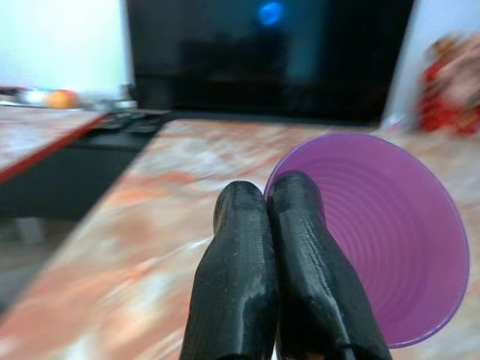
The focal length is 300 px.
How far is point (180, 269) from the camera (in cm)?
31.0
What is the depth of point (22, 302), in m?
0.260
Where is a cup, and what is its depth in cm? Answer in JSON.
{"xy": [390, 239], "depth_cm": 13.2}
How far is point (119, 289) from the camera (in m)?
0.281
